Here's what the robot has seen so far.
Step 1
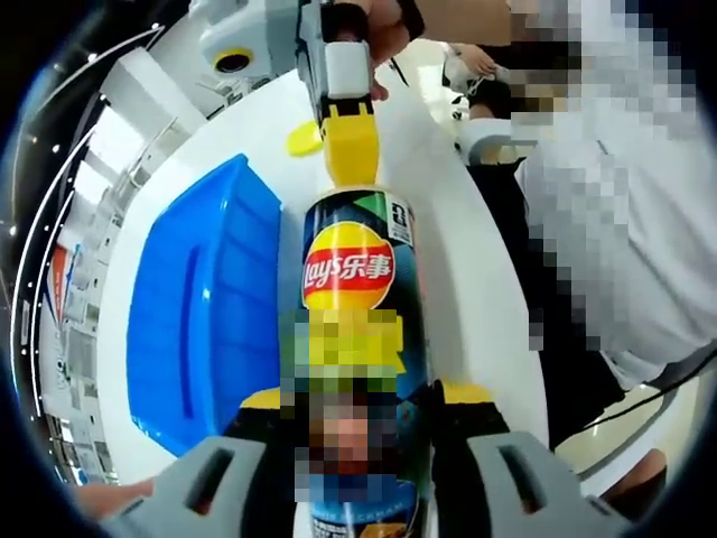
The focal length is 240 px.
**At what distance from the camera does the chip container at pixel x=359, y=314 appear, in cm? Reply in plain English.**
Somewhere near 9.0 cm.

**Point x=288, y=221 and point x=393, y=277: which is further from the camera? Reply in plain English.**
Point x=288, y=221 is the more distant one.

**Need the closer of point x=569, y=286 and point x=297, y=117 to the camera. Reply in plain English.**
It's point x=569, y=286.

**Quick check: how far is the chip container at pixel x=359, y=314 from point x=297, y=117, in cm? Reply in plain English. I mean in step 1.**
The distance is about 35.0 cm.

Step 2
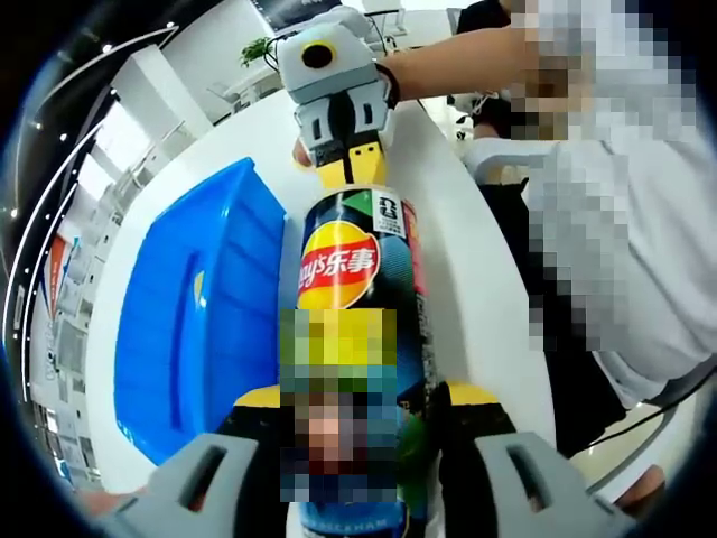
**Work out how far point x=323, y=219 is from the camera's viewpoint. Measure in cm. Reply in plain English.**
About 10.7 cm.

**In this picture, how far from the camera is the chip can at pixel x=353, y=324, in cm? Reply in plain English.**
8.0 cm.

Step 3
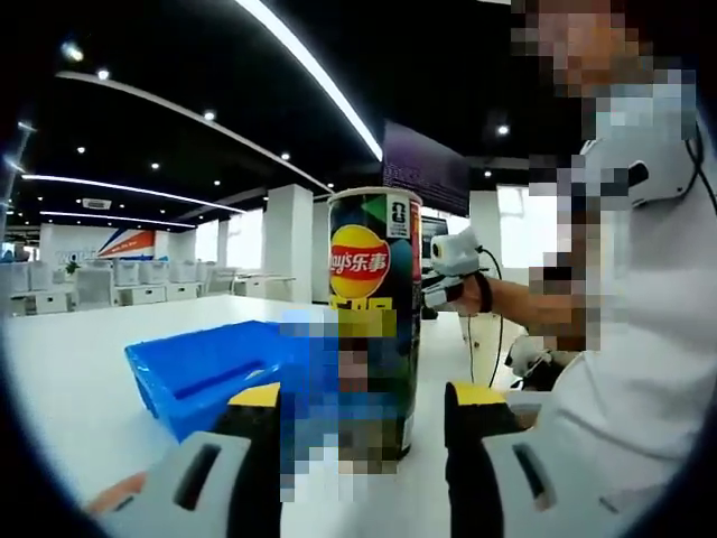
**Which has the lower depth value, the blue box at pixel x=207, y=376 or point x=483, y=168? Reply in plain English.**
That would be the blue box at pixel x=207, y=376.

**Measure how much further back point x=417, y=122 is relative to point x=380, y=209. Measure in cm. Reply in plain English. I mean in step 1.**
About 10.8 cm further away.

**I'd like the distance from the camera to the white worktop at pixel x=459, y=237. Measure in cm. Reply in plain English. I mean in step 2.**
Close to 16.0 cm.

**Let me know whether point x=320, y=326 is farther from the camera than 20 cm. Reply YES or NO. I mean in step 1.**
NO.

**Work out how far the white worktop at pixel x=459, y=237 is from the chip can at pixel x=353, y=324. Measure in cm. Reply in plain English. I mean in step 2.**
They're about 11.6 cm apart.

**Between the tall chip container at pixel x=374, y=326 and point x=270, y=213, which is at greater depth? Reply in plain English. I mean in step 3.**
Point x=270, y=213 lies farther out.

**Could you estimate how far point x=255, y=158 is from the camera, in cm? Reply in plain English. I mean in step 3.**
It's 341.3 cm away.

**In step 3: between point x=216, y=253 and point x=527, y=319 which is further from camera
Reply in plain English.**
Point x=216, y=253 is the farther one.

